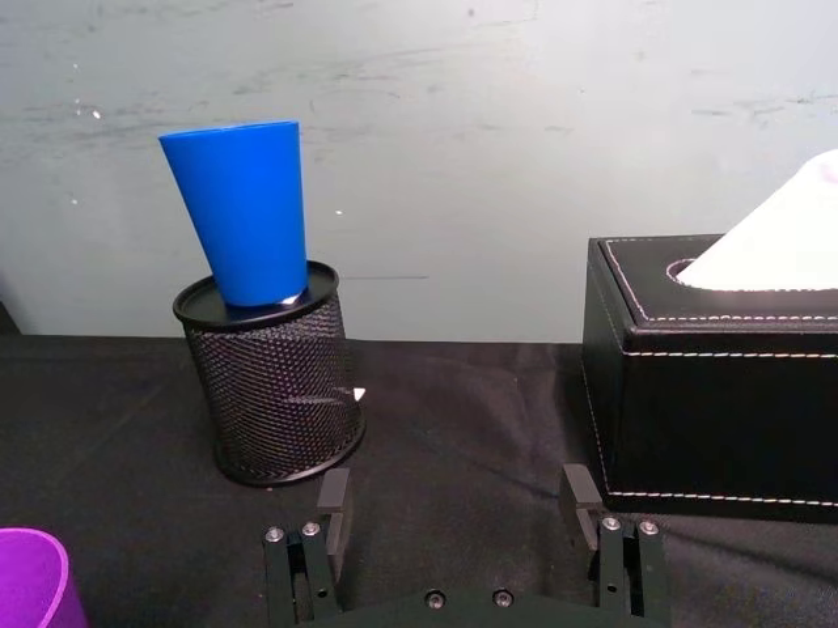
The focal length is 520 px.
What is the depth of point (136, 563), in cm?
23.2
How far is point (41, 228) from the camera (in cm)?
77.3
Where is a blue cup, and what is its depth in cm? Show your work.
Position in the image: (240, 215)
Endpoints: (228, 126), (245, 307)
Size in pixels = sqrt((245 - 228)^2 + (307 - 126)^2) = 182 px
Physical size ≈ 8.4 cm
Depth = focal length * physical size / size in pixels = 520 * 8.4 / 182 = 24.0 cm
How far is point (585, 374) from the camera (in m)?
0.333
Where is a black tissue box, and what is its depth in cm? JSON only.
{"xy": [712, 365], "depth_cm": 20.0}
